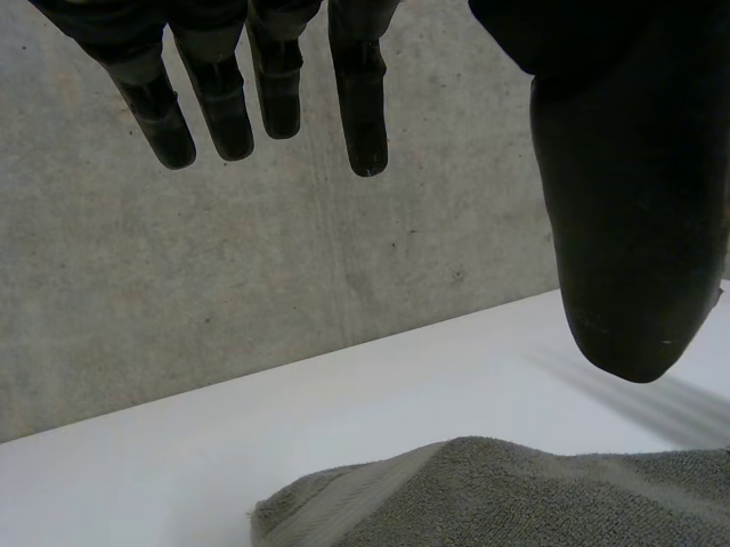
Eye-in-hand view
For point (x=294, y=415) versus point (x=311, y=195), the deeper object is point (x=311, y=195).
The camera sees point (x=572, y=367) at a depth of 0.567 meters.
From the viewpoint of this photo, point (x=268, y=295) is 0.687 meters away.
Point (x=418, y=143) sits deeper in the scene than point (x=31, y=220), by 0.153 meters.
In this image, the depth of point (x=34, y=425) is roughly 0.613 meters.
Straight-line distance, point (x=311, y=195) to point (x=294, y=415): 0.320 meters.
